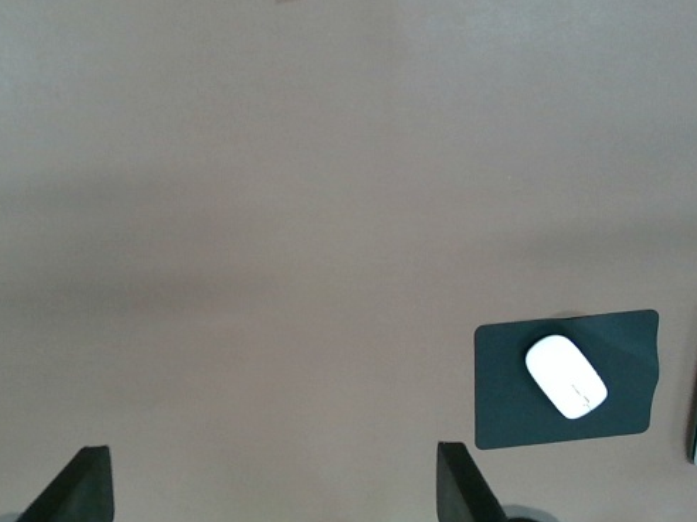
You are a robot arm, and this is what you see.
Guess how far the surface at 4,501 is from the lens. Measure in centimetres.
62.6 centimetres

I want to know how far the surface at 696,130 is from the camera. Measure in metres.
0.561 metres

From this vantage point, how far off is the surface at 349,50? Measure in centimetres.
50.5 centimetres

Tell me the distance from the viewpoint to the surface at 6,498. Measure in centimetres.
62.4 centimetres

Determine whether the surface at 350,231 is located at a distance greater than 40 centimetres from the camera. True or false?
True

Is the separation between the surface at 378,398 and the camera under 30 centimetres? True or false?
False

